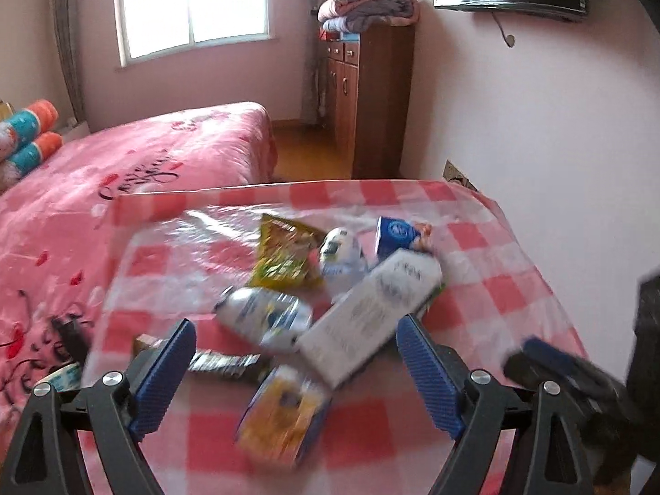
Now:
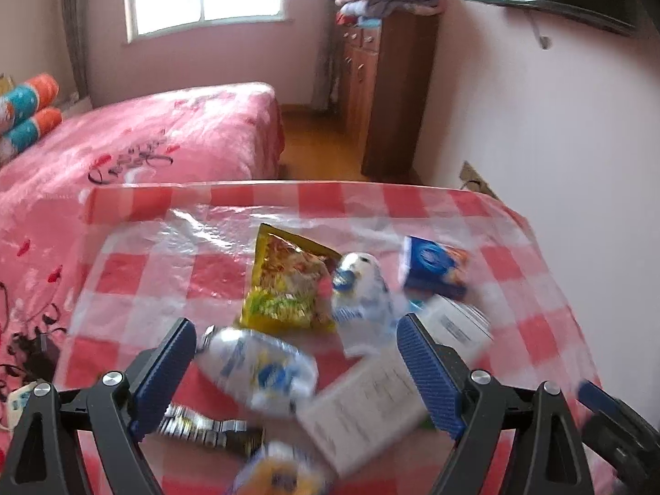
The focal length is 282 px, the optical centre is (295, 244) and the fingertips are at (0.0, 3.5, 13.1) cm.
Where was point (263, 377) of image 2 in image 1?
[270, 320]
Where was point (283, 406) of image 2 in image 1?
[287, 342]
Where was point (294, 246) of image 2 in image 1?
[289, 227]
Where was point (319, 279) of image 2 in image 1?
[309, 249]
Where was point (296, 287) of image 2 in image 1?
[292, 255]
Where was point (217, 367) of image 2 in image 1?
[233, 317]
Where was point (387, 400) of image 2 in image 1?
[365, 320]
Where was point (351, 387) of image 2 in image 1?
[337, 312]
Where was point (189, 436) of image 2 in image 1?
[213, 370]
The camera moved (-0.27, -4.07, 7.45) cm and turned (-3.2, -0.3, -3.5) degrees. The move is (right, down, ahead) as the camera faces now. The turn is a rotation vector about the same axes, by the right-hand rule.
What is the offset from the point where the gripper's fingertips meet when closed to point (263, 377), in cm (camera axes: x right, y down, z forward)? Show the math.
Same point in image 1: (270, 320)
Lens distortion: too large to triangulate
Depth: about 18.6 cm
Right of the camera: about -2.4 cm
Down from the camera: about 9.6 cm
Offset = (right, down, depth) - fingertips = (-2.4, 9.6, 18.6) - (0.0, 3.5, 13.1) = (-2.4, 6.1, 5.5) cm
Between the fingers? no
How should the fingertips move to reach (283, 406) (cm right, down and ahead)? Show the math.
Same point in image 1: (287, 342)
Lens distortion: too large to triangulate
Depth: about 17.1 cm
Right of the camera: about -0.8 cm
Down from the camera: about 11.2 cm
Offset = (right, down, depth) - fingertips = (-0.8, 11.2, 17.1) - (0.0, 3.5, 13.1) = (-0.8, 7.7, 4.0) cm
Between the fingers? no
